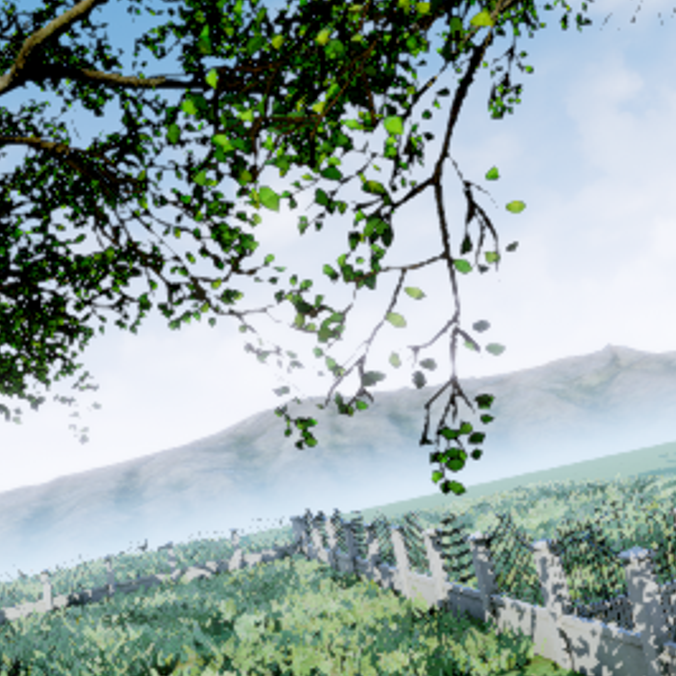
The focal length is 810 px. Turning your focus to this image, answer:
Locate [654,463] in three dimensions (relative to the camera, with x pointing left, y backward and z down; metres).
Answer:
(-24.31, -61.98, 9.70)

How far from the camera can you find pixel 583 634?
14351mm

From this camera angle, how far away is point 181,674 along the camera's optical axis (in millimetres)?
19232

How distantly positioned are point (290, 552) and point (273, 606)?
50.6ft

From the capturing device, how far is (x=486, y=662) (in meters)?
16.4

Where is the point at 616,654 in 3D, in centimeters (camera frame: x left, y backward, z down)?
(-461, -1337, 524)

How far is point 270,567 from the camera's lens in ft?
126

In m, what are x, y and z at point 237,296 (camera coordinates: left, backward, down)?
(1.73, -14.20, -0.72)

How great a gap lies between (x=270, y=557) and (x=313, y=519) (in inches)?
241

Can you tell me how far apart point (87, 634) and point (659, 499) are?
23.8 meters

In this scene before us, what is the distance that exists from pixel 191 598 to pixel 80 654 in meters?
8.06

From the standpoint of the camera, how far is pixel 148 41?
23616 millimetres

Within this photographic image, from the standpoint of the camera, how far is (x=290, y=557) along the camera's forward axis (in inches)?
1651

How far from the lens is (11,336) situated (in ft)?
61.2

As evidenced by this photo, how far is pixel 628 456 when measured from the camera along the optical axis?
7749 cm

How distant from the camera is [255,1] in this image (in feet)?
32.5
